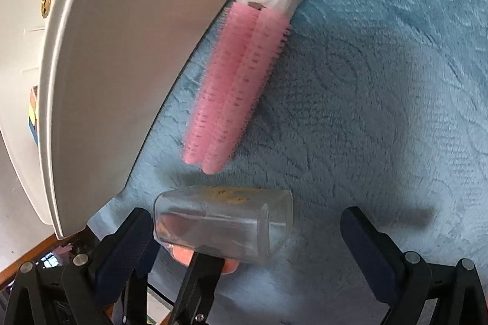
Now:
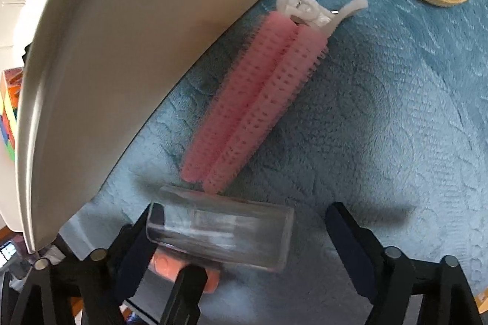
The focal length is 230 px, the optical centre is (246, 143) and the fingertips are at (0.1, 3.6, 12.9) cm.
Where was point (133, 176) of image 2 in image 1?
[151, 168]
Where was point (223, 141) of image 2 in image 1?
[211, 122]
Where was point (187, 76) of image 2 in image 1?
[184, 71]
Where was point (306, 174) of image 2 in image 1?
[298, 149]
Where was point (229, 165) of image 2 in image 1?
[220, 144]
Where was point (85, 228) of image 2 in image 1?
[116, 223]
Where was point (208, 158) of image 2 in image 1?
[201, 140]
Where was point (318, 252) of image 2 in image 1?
[326, 231]
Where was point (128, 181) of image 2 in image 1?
[148, 173]
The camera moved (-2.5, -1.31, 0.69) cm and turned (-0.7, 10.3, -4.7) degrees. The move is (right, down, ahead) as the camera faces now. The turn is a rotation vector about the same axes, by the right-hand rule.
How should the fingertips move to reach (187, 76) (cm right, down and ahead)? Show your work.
Same point in image 1: (184, 71)
Lens distortion: small
Corrected for the turn = (184, 71) rotated by (0.7, -10.3, 4.7) degrees = (143, 56)
Parallax in x = 143 - 187 = -44 px
Pixels from centre = 143 - 246 = -103 px
Depth = (focal length * move right - pixels from centre * move ahead) / parallax = (230 * (-2.5) - (-103) * 0.69) / (-44) = (-575 - (-71.07)) / (-44) = -503.93 / (-44) = 11.5 cm
Right of the camera ≈ -3.2 cm
Down from the camera ≈ -3.5 cm
Offset = (right, down, depth) - fingertips = (-3.2, -3.5, 11.5) - (0.1, 3.6, 12.9) = (-3.3, -7.1, -1.4) cm
Between the fingers? no
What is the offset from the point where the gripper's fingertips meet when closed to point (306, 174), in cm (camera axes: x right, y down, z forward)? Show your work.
Same point in image 1: (298, 149)
Lens distortion: small
Corrected for the turn = (298, 149) rotated by (0.7, -10.3, 4.7) degrees = (255, 149)
Parallax in x = 255 - 306 = -51 px
Pixels from centre = 255 - 246 = 9 px
Depth = (focal length * move right - pixels from centre * move ahead) / parallax = (230 * (-2.5) - 9 * 0.69) / (-51) = (-575 - 6.21) / (-51) = -581.21 / (-51) = 11.4 cm
Right of the camera = (x - centre x) * depth / focal length = (306 - 246) * 11.4 / 230 = 3.0 cm
Down from the camera = (y - centre y) * depth / focal length = (174 - 143) * 11.4 / 230 = 1.5 cm
Offset = (right, down, depth) - fingertips = (3.0, 1.5, 11.4) - (0.1, 3.6, 12.9) = (2.9, -2.1, -1.5) cm
Between the fingers? no
